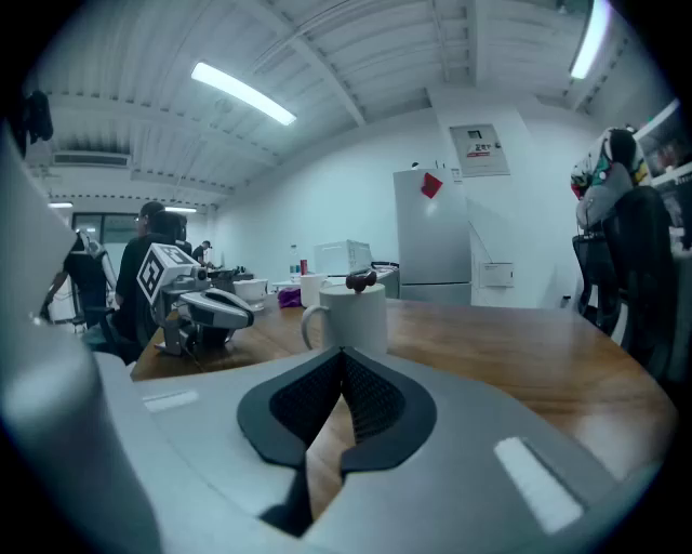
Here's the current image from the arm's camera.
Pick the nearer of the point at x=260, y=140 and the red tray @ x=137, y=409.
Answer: not in this picture
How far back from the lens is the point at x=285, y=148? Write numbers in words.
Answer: two hundred twenty-one centimetres
